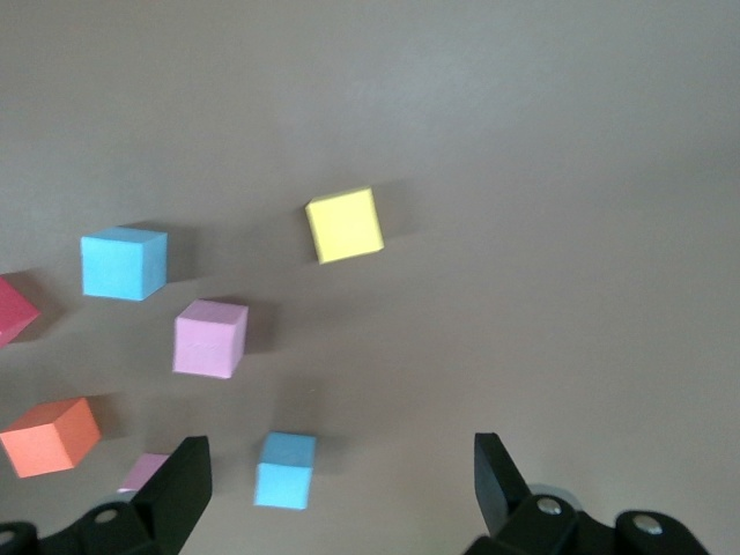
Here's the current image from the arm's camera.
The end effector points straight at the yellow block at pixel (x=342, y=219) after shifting 16 mm left and 86 mm up.
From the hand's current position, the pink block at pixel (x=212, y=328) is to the left.
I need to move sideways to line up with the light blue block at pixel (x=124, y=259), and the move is 231 mm left.
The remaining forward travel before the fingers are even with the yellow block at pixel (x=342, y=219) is 284 mm.
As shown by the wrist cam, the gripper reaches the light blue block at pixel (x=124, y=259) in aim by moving up.
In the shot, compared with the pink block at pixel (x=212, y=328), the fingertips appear lower.
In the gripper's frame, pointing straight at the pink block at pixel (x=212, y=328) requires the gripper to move down.
